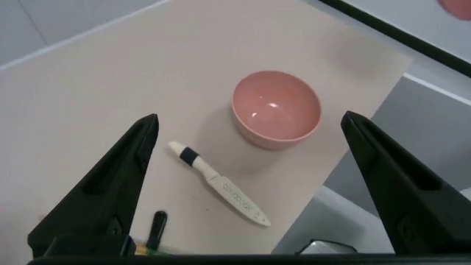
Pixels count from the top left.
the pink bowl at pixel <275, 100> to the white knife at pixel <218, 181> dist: 0.187 meters
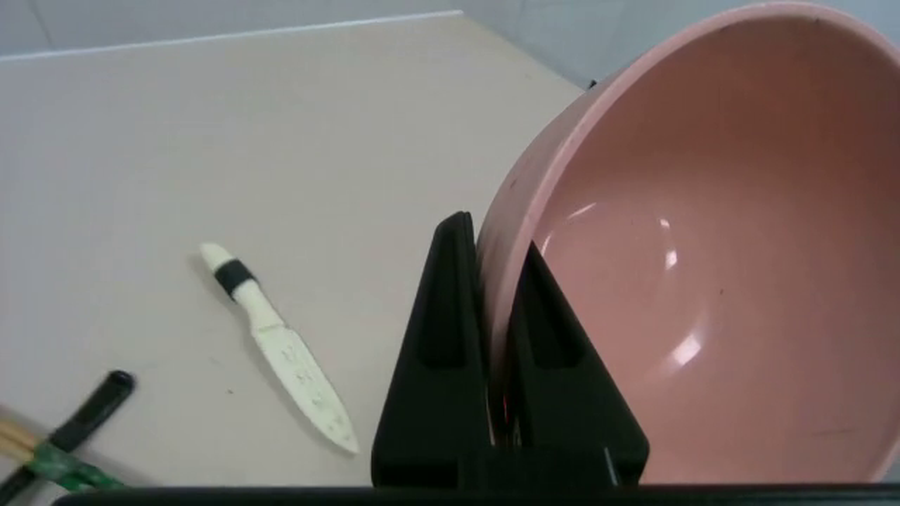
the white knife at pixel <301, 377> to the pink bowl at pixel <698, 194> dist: 0.272 meters
